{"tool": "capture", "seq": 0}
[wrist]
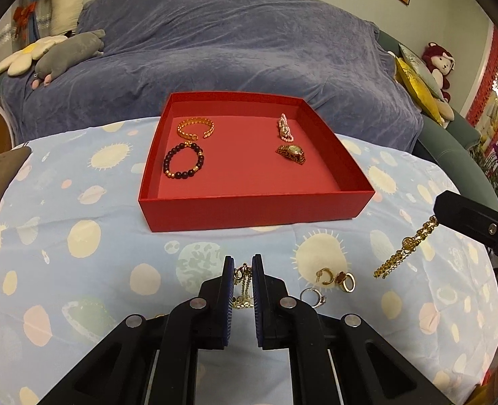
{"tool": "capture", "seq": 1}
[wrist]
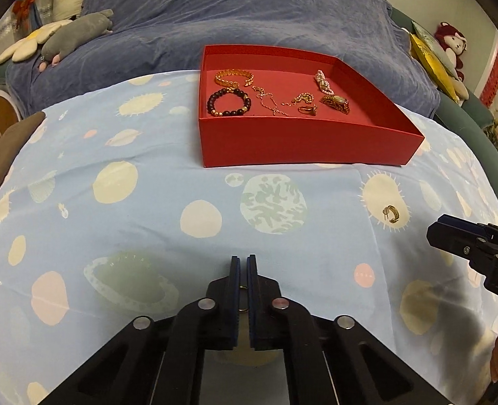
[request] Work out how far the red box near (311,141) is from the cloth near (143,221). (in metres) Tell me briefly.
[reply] Approximately 0.146 m.
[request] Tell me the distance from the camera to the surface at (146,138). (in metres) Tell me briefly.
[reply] Roughly 0.188 m from the viewpoint.
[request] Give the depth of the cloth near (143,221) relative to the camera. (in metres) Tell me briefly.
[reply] I'd say 0.138 m.
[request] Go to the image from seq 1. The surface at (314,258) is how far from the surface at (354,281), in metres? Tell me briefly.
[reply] It's about 0.036 m.
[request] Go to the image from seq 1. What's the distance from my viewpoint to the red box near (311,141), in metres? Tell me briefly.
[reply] Roughly 0.164 m from the viewpoint.
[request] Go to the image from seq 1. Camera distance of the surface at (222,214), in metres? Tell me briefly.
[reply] Depth: 0.148 m.
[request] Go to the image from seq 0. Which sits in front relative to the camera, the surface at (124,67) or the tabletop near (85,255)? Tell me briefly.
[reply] The tabletop near (85,255) is closest.
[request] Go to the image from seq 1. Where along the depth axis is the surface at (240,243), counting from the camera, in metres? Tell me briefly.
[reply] 0.138 m.
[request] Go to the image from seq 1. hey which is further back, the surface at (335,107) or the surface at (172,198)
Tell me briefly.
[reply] I'd go with the surface at (335,107).
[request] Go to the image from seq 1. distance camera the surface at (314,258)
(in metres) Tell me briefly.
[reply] About 0.138 m.
